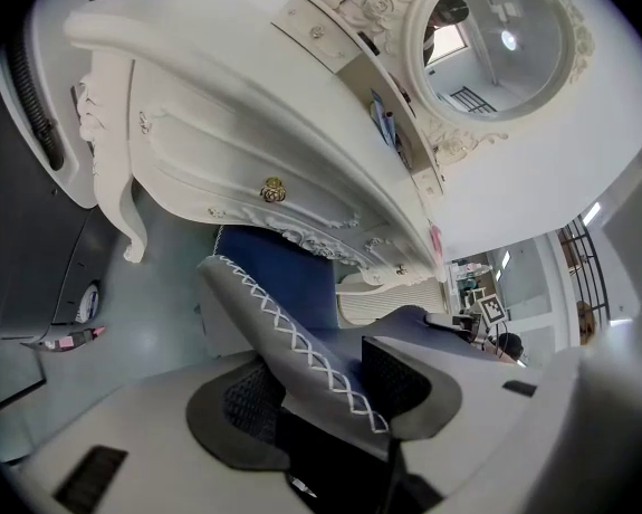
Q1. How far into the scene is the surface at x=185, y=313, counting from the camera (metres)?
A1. 0.560 m from the camera.

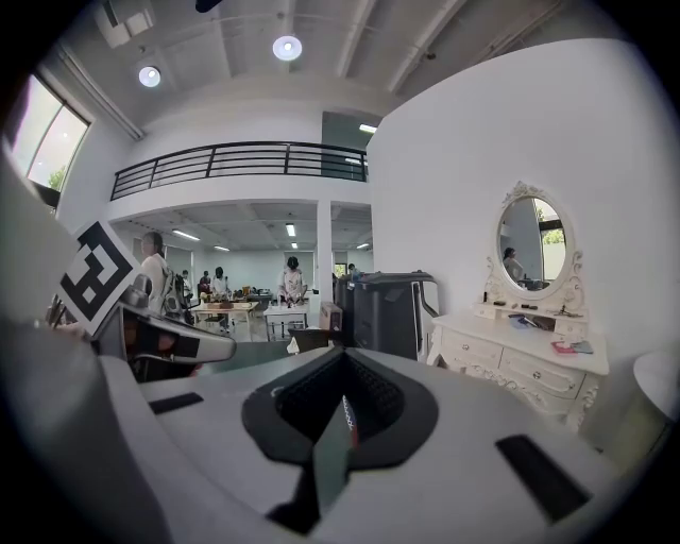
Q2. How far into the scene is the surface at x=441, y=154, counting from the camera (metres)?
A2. 1.181 m from the camera.

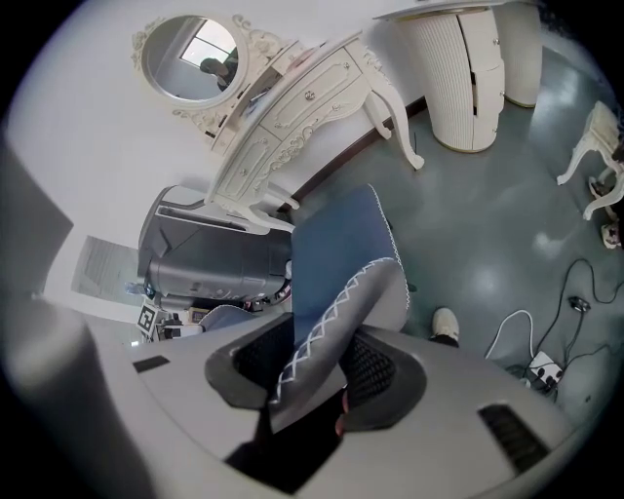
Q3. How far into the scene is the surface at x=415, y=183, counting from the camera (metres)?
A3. 0.726 m from the camera.

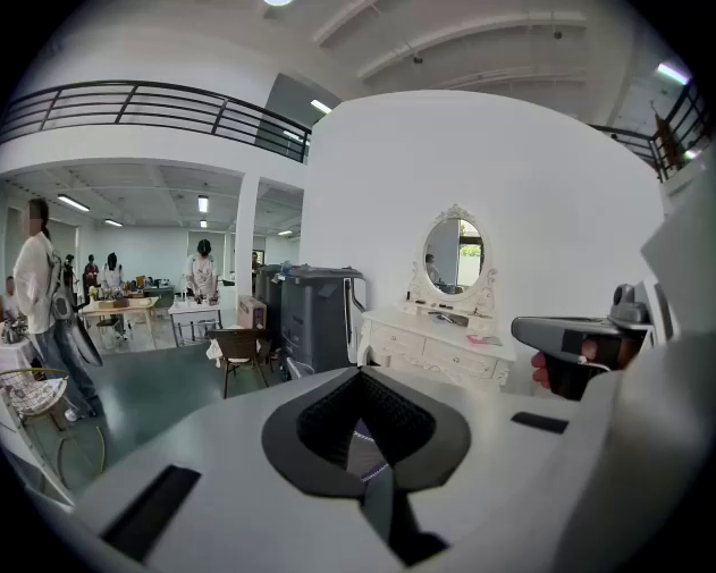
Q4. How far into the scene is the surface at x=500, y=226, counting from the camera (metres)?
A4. 0.910 m from the camera.

